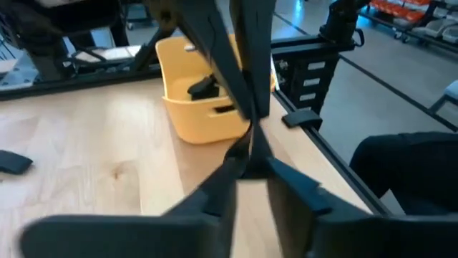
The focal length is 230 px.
<question>Compute the distance along the gripper's forward axis from the finger tips to the yellow basket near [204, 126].</question>
<answer>Still 6.9 in.</answer>
<question>do i go right to grab the yellow basket? (Y/N)</question>
<answer>N</answer>
